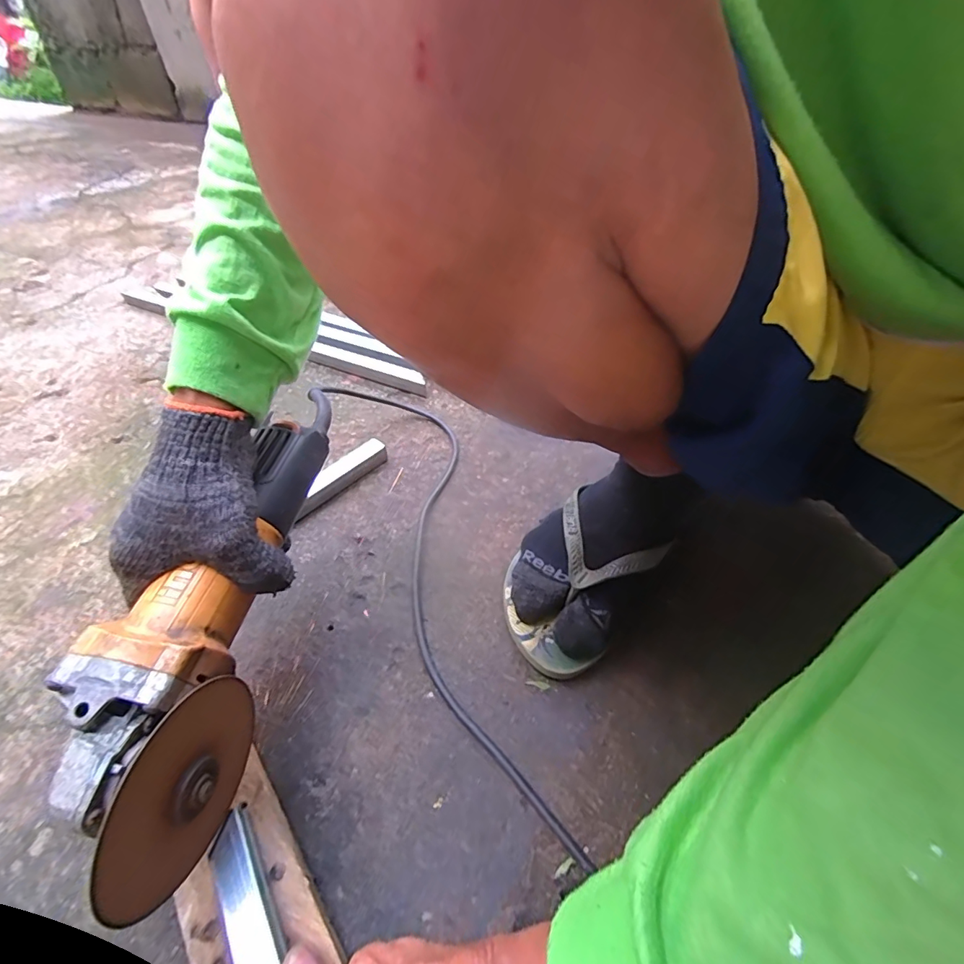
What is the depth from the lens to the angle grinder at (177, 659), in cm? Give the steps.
Edges: (257, 429), (129, 926)
Real size parallel to the image plane ≈ 33.4 cm
Apparent size = √((257 - 129)² + (926 - 429)²) = 513 px
Focal length ≈ 480 px
Depth = focal length × real size / apparent size = 480 × 33.4 / 513 = 31.3 cm
